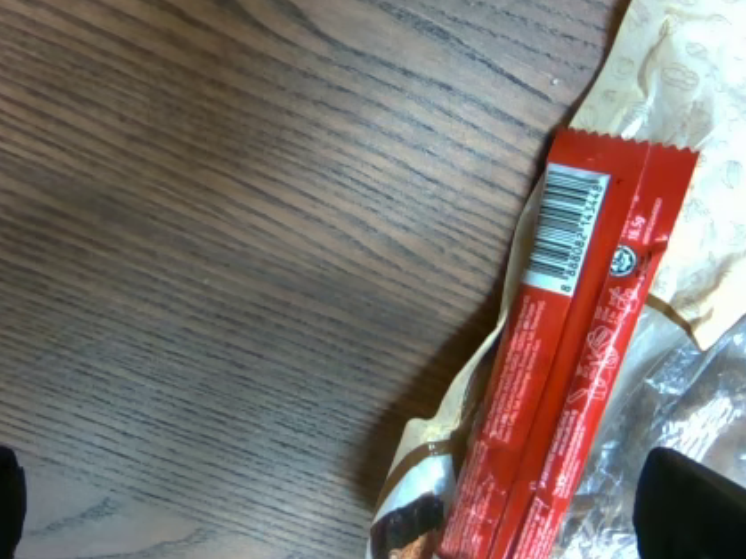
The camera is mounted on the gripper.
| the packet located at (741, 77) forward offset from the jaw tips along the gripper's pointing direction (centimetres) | 7.6 |
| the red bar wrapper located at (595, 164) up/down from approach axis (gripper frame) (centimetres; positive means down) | -3.3 |
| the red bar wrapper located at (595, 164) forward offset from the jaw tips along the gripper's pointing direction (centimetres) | 7.5 |
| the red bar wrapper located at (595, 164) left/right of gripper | right |
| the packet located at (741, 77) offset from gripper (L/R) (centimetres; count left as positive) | -10.3 |
